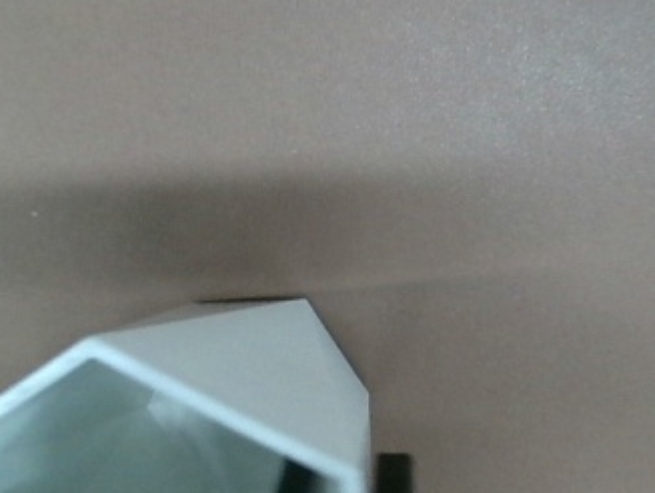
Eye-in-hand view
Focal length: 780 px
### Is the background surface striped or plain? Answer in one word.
Plain

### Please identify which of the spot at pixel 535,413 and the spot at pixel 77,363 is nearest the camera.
spot at pixel 77,363

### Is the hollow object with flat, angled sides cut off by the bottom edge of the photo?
Yes, it runs past the bottom edge.

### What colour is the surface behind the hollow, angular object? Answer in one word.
Brown

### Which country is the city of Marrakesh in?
Morocco

